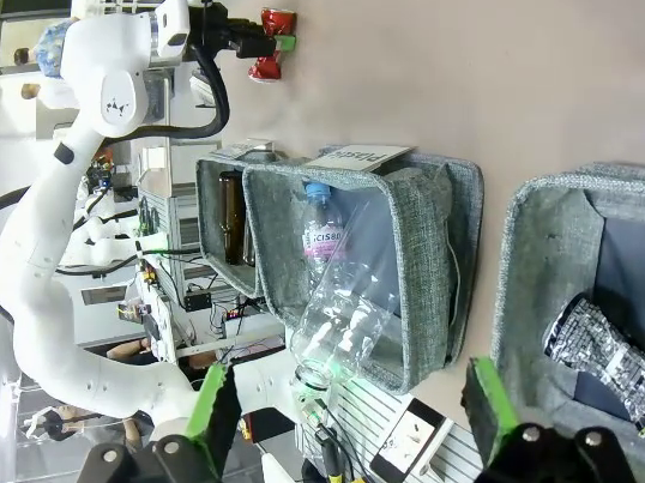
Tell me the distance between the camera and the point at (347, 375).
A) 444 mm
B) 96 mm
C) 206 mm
A)
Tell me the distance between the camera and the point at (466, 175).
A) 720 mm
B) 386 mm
B)
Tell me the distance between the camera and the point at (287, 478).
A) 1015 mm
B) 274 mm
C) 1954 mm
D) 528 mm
A)
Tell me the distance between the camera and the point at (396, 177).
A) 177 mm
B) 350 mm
B)
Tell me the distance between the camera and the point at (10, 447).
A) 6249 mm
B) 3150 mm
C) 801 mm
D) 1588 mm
B)
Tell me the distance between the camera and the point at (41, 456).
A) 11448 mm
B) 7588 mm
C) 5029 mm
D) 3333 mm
D)
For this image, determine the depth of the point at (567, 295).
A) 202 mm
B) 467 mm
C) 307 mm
C)
